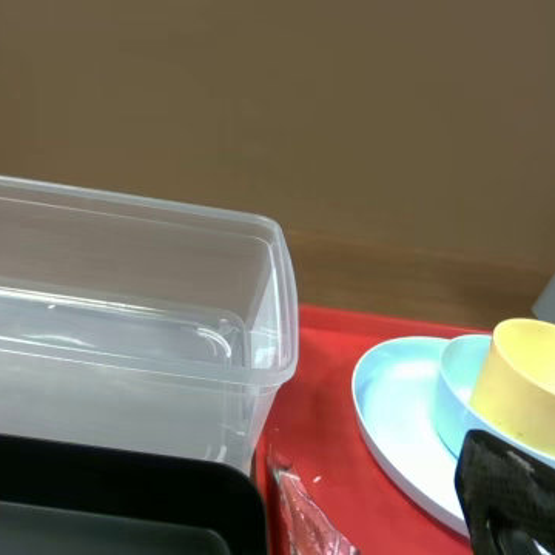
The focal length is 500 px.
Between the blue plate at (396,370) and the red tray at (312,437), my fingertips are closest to the red tray.
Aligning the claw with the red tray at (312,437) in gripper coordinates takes 62 mm to the right and 168 mm down.
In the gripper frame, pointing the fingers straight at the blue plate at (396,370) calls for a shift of 140 mm to the right and 167 mm down.
